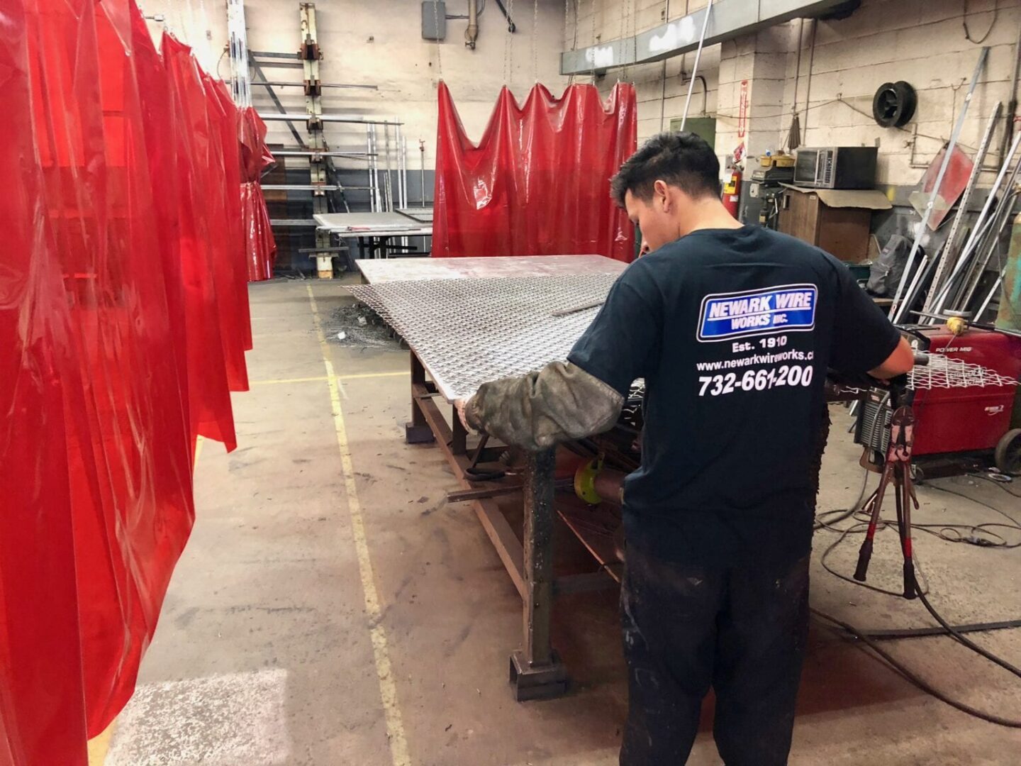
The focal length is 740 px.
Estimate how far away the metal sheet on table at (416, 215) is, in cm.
808.2
